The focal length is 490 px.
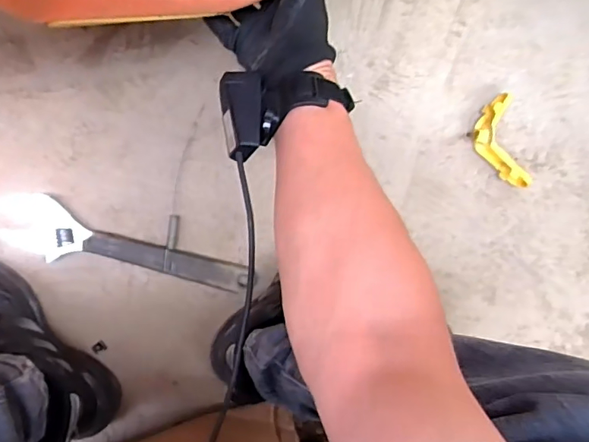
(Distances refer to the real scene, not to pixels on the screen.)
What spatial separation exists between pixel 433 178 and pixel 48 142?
0.484m

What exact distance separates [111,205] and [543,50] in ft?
1.884

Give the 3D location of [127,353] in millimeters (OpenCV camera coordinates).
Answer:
(-213, 169, 615)

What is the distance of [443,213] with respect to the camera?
662 mm

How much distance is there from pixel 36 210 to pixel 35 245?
4.2 centimetres

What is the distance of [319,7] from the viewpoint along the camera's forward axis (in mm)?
415

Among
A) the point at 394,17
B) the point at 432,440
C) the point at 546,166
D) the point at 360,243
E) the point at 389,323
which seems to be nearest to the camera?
the point at 432,440

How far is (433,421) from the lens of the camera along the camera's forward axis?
0.741 ft

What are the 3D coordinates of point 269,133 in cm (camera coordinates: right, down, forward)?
(-2.1, -7.2, 40.1)

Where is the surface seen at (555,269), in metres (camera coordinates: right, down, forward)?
(0.354, 0.067, 0.688)

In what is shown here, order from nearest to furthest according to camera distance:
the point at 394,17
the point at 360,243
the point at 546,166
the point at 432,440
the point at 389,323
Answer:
the point at 432,440, the point at 389,323, the point at 360,243, the point at 394,17, the point at 546,166

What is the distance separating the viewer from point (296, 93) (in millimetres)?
381

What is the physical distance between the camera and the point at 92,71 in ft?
1.865

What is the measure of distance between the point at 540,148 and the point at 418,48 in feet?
0.716

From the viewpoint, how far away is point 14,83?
1.829 feet

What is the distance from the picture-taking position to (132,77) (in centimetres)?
57.7

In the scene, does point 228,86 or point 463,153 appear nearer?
point 228,86

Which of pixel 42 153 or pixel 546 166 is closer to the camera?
pixel 42 153

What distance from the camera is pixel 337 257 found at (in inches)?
11.89

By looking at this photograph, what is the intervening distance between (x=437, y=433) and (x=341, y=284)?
0.099 m

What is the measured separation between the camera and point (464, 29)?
636 mm

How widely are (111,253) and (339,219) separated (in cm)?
37.0

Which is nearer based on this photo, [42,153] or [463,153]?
[42,153]
